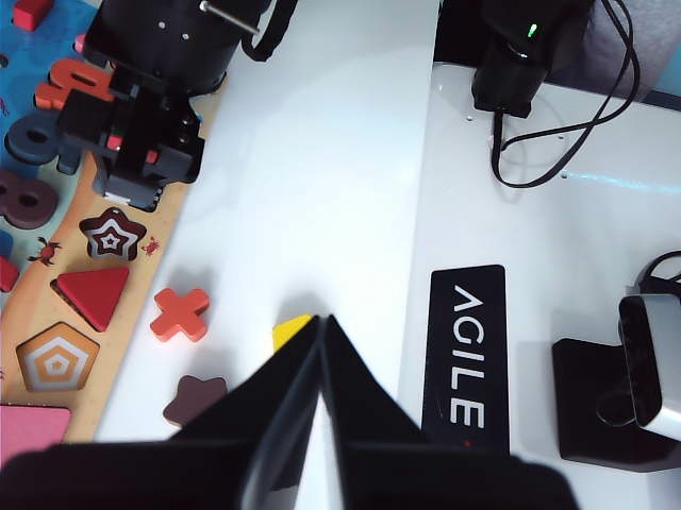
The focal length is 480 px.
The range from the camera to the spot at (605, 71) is 0.725 m.
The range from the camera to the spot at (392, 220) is 0.471 m.
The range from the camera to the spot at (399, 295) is 0.432 m.
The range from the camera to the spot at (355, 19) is 0.614 m.
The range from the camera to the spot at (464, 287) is 0.518 m.
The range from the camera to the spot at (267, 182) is 0.465 m.
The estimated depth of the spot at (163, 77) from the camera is 0.215 m.
